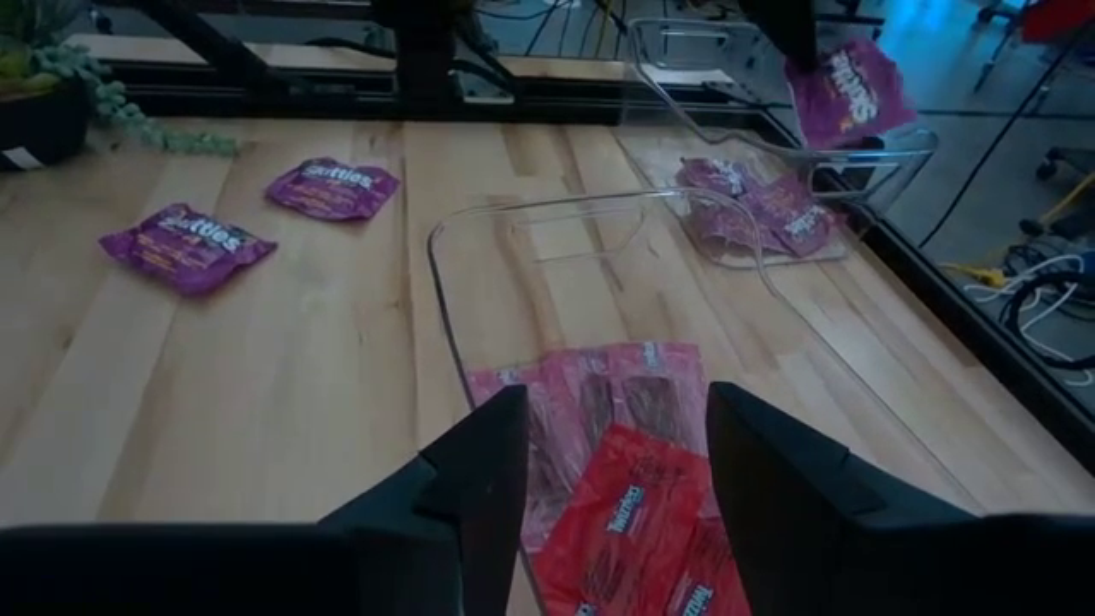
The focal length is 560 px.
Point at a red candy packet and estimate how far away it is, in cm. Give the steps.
Location: (606, 563)
Endpoints: (567, 510), (681, 560)
Size in pixels = √((681 - 567)² + (560 - 510)²) = 124 px
Real size ≈ 5.4 cm
Distance from the camera = focal length × real size / size in pixels = 560 × 5.4 / 124 = 24.4 cm
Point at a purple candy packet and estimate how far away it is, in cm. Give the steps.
Location: (849, 96)
Endpoints: (834, 52), (863, 137)
Size in pixels = √((863 - 834)² + (137 - 52)²) = 90 px
Real size ≈ 6.4 cm
Distance from the camera = focal length × real size / size in pixels = 560 × 6.4 / 90 = 39.8 cm
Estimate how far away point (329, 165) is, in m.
0.454
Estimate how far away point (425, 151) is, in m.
0.500
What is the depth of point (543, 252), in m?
0.415
